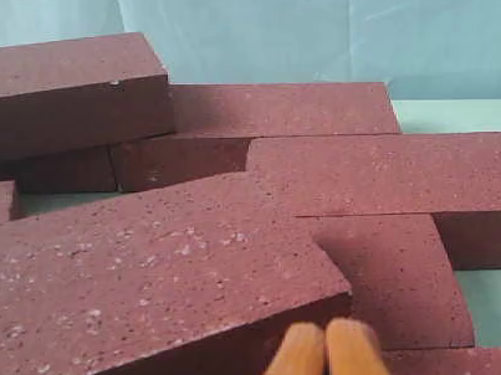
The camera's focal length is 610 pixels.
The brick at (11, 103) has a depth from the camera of 437 millimeters.
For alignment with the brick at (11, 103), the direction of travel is left.
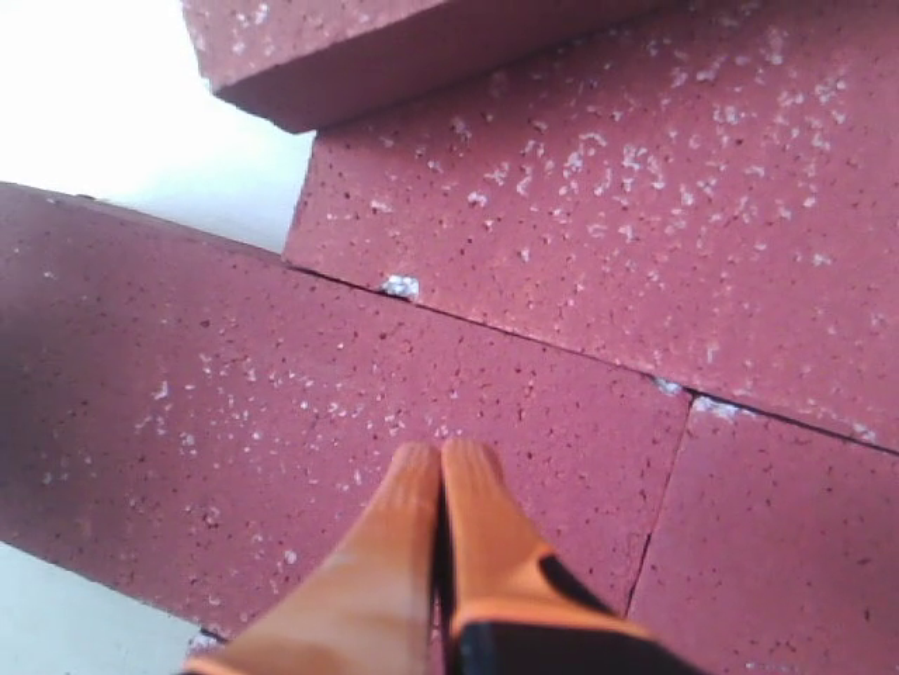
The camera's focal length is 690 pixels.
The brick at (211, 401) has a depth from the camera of 219 millimeters.
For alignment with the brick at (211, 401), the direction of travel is left.
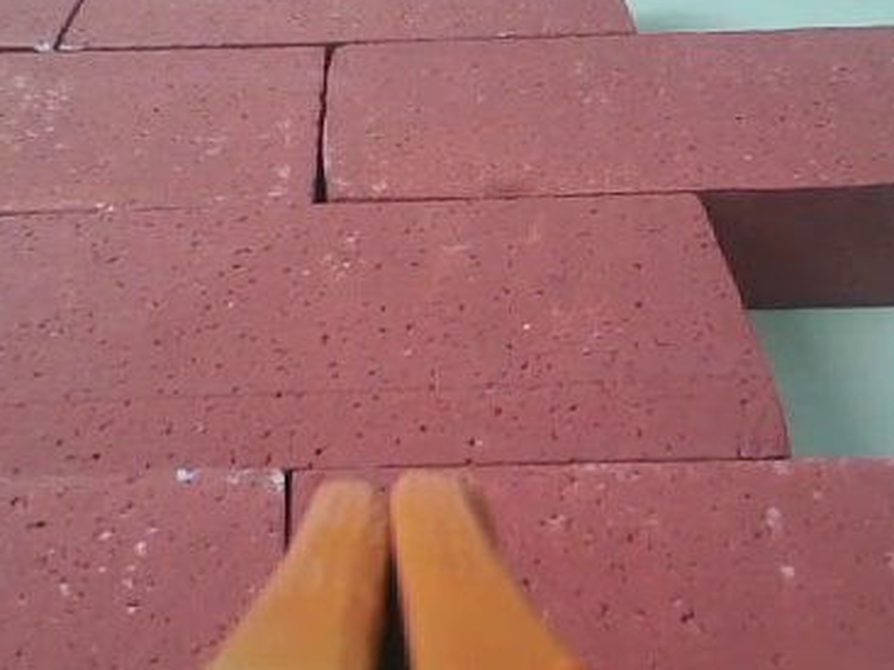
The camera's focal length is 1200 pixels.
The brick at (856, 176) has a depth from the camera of 398 millimeters.
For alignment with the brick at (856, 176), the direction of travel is right.
